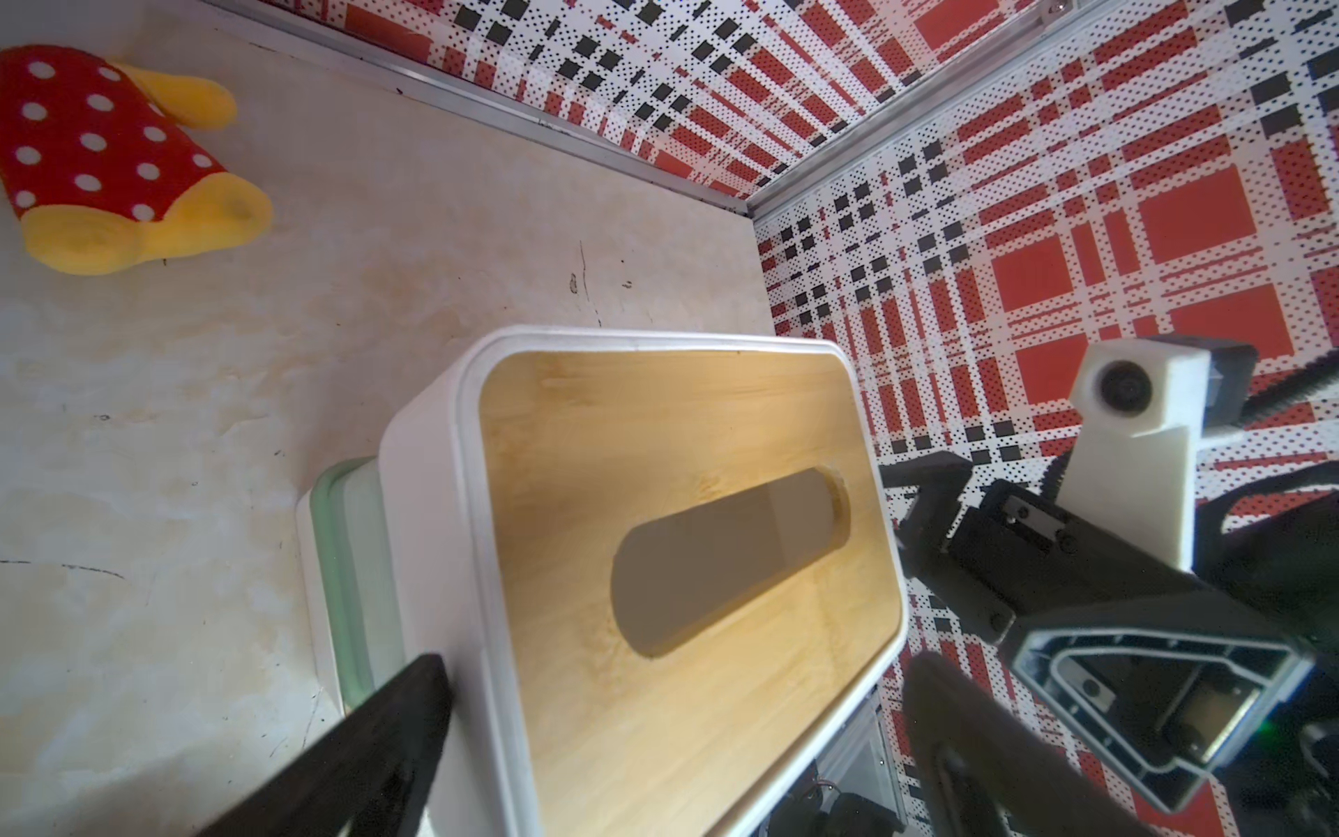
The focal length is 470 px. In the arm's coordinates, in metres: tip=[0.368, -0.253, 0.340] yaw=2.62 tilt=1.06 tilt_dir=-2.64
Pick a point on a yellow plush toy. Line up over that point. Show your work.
Yellow plush toy: at (118, 193)
Spot straight below the gripper: (629, 672)
Offset right in the image ≈ -0.158 m
Offset up in the image ≈ 0.201 m
Image right, in the arm's axes = (cos(yaw), sin(yaw)) = (cos(2.62), sin(2.62)) = (-0.867, 0.498)
Image up, in the arm's axes = (-sin(yaw), cos(yaw)) = (-0.498, -0.867)
Move = offset right × image right + offset up × image up = -0.158 × (-0.867, 0.498) + 0.201 × (-0.498, -0.867) = (0.037, -0.253) m
Goal = tip + move = (0.368, -0.253) + (0.037, -0.253) = (0.405, -0.506) m
Distance to move = √(0.037² + (-0.253)²) = 0.256 m
Lined up already (within 0.02 m)? 0.256 ≥ 0.02, so no
